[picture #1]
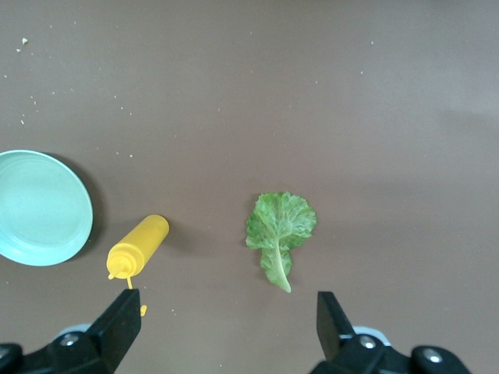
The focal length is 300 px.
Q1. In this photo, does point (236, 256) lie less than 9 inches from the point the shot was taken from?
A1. Nope

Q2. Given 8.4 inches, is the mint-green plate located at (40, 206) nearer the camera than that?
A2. Nope

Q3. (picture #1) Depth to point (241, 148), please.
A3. 19.6 inches

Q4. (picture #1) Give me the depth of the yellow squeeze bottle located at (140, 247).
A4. 15.3 inches

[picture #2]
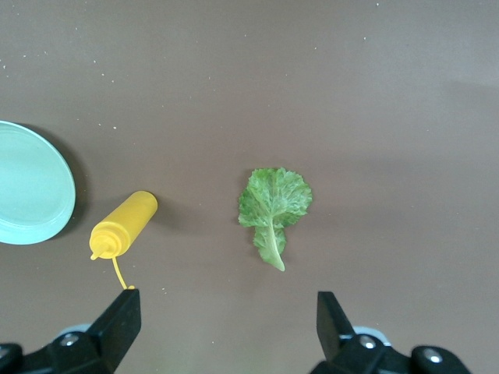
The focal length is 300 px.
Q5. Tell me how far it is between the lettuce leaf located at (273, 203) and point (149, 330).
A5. 13.9 inches

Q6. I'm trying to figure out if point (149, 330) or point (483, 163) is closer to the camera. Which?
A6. Point (483, 163)

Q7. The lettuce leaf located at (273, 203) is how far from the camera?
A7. 19.1 inches

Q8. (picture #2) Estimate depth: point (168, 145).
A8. 18.6 inches

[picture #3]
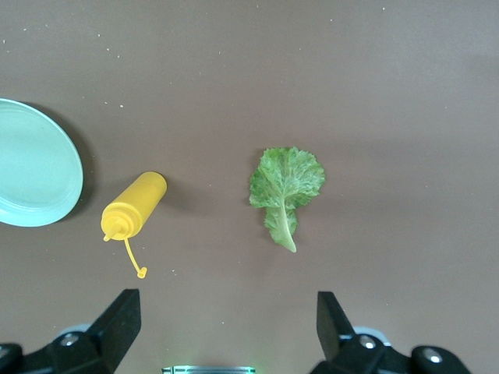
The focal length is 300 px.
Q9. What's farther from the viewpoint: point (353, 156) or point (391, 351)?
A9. Point (353, 156)

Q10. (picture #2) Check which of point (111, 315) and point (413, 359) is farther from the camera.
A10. Point (111, 315)

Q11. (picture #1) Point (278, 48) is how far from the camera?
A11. 18.2 inches

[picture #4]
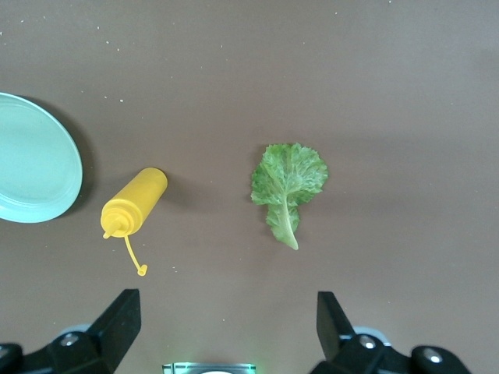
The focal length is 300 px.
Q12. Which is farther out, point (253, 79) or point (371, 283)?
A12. Point (371, 283)

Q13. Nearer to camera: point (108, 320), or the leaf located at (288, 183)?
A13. Point (108, 320)

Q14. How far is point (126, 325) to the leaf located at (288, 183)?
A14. 14.1 inches

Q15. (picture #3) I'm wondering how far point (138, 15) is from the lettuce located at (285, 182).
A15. 12.4 inches

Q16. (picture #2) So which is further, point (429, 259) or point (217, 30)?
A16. Point (429, 259)

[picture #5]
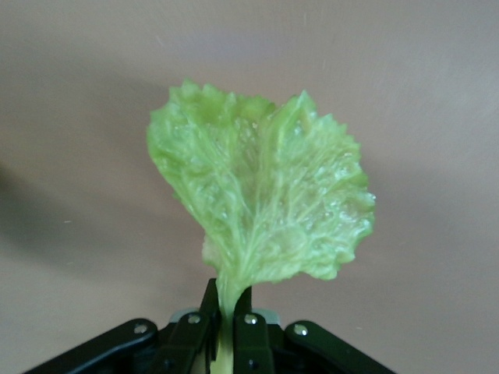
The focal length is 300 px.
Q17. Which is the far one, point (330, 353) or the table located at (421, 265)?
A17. The table located at (421, 265)

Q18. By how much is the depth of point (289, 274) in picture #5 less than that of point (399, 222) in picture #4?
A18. 15.3 inches

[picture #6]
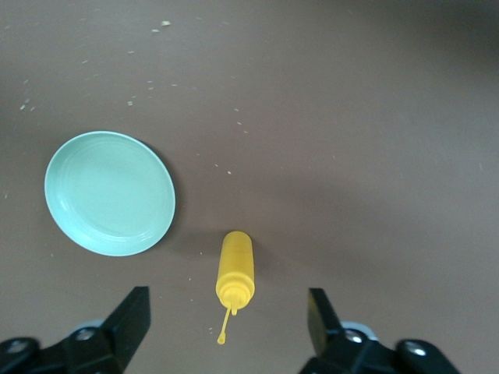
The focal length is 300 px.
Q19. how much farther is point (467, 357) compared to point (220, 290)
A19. 8.1 inches

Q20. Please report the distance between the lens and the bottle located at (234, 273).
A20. 14.7 inches

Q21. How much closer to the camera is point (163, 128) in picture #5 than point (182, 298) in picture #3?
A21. 17.7 inches

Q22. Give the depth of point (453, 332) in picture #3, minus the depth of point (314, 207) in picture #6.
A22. 5.5 inches

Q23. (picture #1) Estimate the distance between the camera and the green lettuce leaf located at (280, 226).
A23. 19.9 inches

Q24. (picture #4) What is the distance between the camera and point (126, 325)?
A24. 5.3 inches

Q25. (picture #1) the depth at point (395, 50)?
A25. 18.3 inches

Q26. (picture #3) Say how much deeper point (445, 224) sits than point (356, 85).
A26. 3.4 inches

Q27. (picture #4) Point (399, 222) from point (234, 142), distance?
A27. 12.5 inches

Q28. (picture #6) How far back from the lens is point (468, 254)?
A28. 20.0 inches

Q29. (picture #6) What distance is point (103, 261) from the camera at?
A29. 20.3 inches

